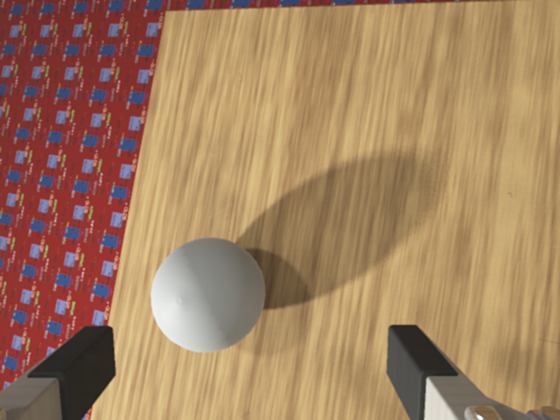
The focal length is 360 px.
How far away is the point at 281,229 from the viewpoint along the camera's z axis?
0.244m

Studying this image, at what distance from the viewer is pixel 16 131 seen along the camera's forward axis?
4.765ft

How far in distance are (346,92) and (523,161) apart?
0.111 meters

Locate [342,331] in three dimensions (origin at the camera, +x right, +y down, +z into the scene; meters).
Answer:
(0.039, 0.075, 0.226)

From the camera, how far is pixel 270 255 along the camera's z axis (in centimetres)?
24.5

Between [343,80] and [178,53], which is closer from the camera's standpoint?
[343,80]

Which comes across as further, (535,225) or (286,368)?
(286,368)

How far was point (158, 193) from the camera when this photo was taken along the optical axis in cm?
27.6

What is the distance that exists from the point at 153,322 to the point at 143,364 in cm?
3.1

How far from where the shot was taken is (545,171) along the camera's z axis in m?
0.202

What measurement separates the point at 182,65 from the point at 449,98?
0.193 metres

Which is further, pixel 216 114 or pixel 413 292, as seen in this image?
pixel 216 114

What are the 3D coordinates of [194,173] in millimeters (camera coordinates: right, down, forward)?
(-63, -27, 268)

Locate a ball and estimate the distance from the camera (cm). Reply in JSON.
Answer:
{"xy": [207, 295], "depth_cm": 18.7}

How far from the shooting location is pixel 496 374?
20.0 cm

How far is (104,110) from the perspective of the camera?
4.356 ft

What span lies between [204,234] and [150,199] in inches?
2.10

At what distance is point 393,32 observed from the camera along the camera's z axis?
234mm
